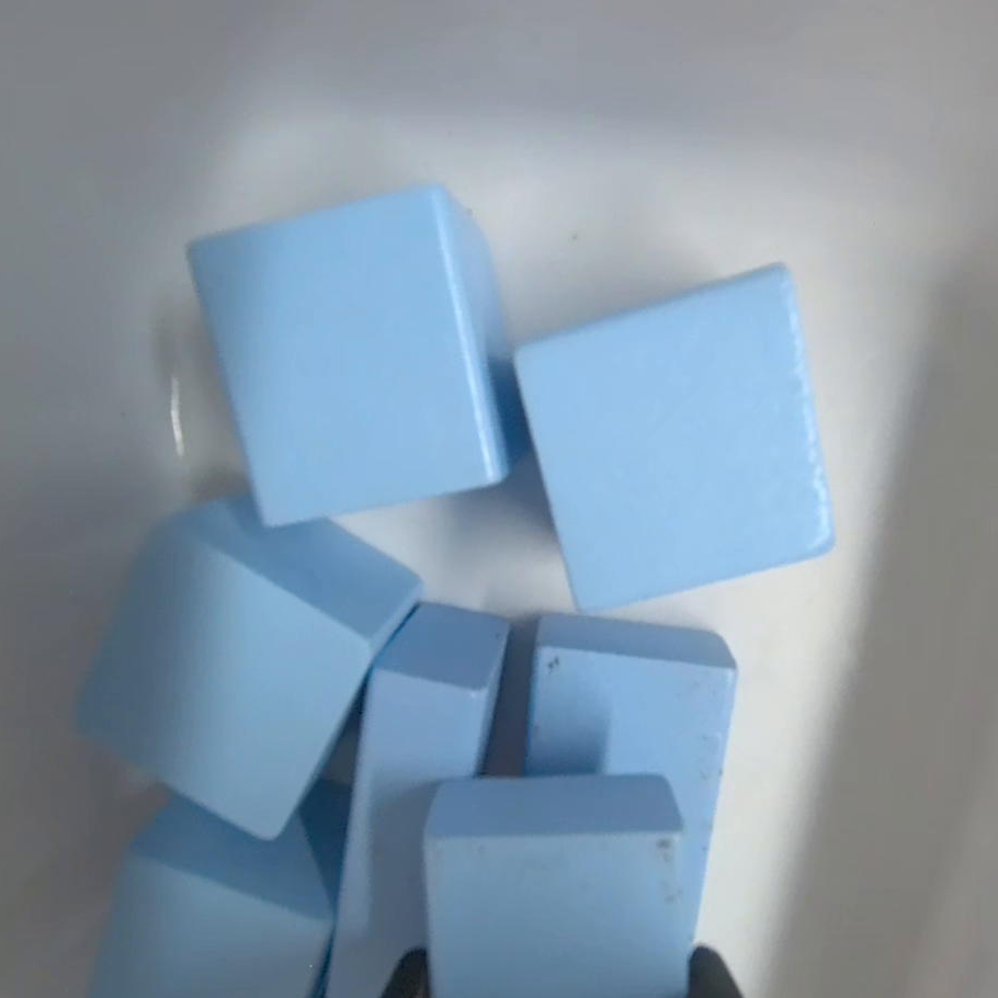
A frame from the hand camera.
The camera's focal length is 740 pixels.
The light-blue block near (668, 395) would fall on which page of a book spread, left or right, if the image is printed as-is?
right

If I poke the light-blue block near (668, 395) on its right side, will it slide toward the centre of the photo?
yes

